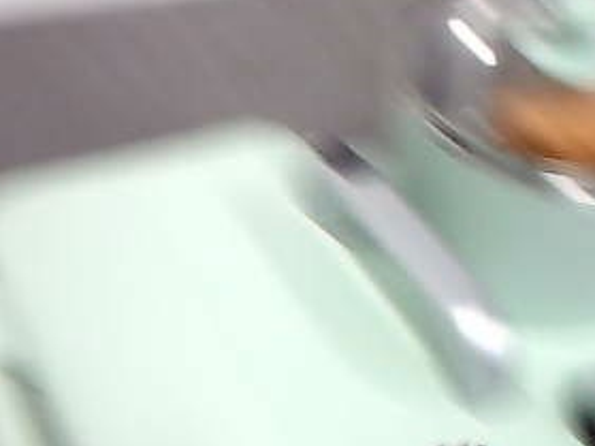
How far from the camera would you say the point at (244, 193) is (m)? 0.472
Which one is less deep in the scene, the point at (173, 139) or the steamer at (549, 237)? steamer at (549, 237)
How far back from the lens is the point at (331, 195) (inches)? 16.5
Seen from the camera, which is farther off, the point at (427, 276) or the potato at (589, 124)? potato at (589, 124)
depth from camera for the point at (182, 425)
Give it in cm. 36.2
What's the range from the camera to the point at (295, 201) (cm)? 46.7
